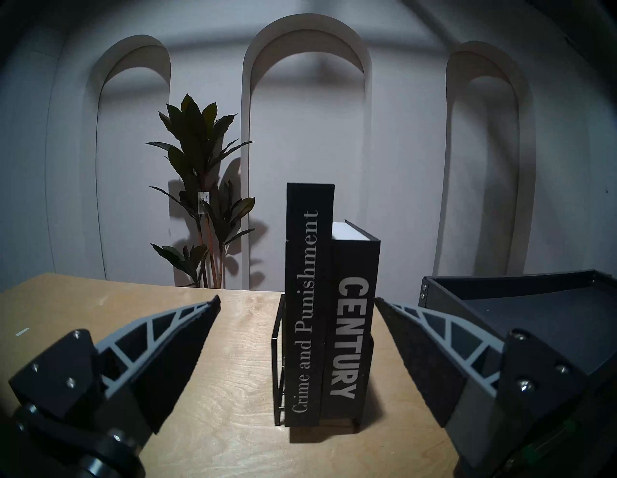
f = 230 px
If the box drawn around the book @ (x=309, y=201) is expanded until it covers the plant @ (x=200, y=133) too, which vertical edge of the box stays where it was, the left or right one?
Right.
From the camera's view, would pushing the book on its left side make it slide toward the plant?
No.
